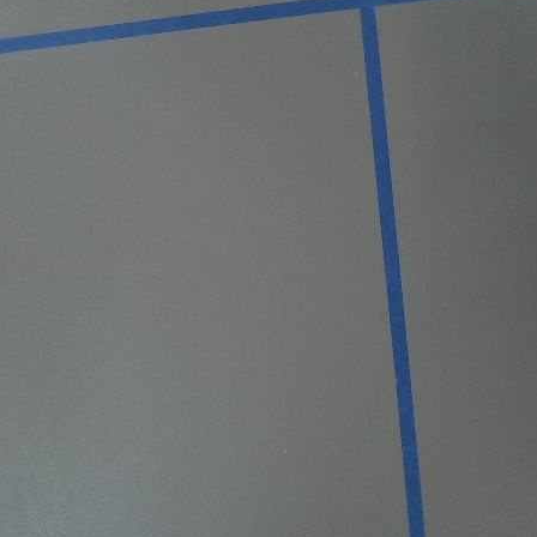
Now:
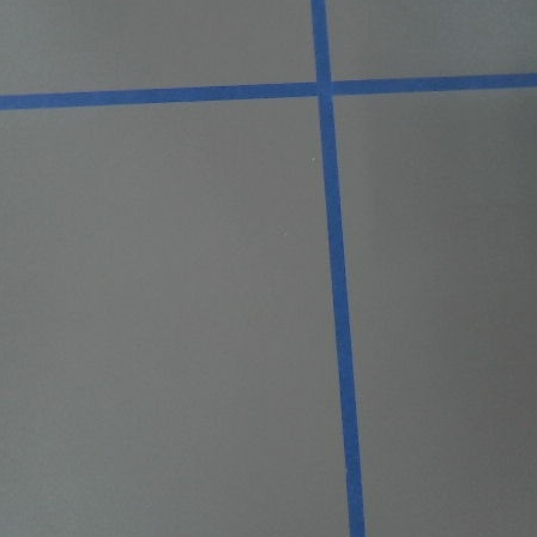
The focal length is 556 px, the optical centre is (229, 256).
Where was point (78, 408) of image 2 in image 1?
[139, 326]
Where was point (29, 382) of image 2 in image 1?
[93, 304]
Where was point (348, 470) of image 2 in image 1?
[399, 379]
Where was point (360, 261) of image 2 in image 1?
[407, 176]
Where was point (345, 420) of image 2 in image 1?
[395, 332]
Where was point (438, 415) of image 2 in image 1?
[489, 325]
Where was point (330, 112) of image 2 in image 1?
[373, 24]
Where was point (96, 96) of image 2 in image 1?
[138, 26]
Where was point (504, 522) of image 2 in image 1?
out of view
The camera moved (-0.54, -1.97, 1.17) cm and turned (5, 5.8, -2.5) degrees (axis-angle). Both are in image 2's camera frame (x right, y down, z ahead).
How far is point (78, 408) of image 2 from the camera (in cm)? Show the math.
In image 1: (139, 326)
Lens distortion: small
With the camera's turn undone = (139, 326) rotated by (-5, -5.8, 2.5) degrees = (74, 373)
Shift in y = 373 - 408 = -35 px
Pixels from centre = 373 - 256 = 117 px
Depth = (focal length · move down - pixels from centre · move ahead) / shift = (556 · (-1.97) - 117 · 1.17) / (-35) = (-1095.32 - 136.89) / (-35) = -1232.21 / (-35) = 35.2 cm
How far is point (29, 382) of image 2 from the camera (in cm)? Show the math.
In image 1: (93, 304)
Lens distortion: small
With the camera's turn undone = (93, 304) rotated by (-5, -5.8, 2.5) degrees = (27, 348)
Shift in y = 348 - 382 = -34 px
Pixels from centre = 348 - 256 = 92 px
Depth = (focal length · move down - pixels from centre · move ahead) / shift = (556 · (-1.97) - 92 · 1.17) / (-34) = (-1095.32 - 107.64) / (-34) = -1202.96 / (-34) = 35.4 cm
